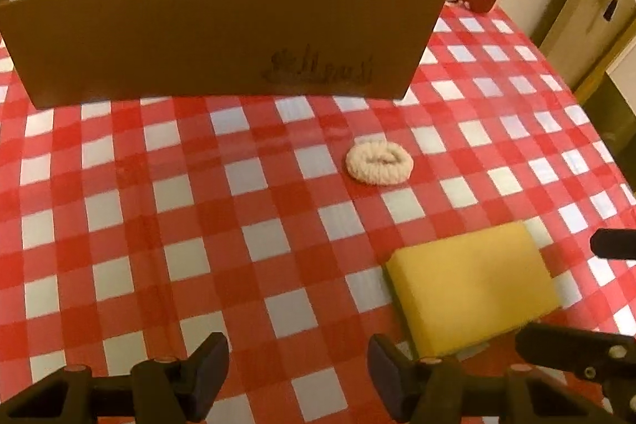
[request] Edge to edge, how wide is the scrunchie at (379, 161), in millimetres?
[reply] 54mm
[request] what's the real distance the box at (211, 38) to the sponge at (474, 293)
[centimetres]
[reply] 25.5cm
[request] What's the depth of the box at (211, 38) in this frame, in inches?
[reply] 10.9in
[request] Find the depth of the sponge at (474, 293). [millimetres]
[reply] 240mm
